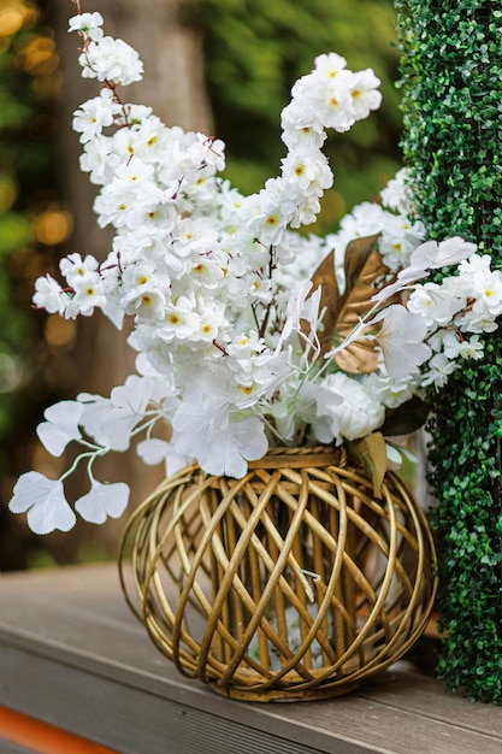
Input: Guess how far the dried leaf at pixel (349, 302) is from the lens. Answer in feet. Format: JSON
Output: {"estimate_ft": 4.9}
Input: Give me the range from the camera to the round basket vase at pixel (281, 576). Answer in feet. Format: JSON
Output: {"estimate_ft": 4.5}
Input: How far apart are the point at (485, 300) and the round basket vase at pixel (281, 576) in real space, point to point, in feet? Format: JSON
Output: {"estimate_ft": 1.0}
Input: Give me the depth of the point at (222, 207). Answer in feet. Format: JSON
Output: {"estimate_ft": 5.0}
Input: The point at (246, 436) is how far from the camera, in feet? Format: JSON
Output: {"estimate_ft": 4.5}
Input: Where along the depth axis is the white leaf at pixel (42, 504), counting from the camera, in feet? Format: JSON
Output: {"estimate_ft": 4.6}
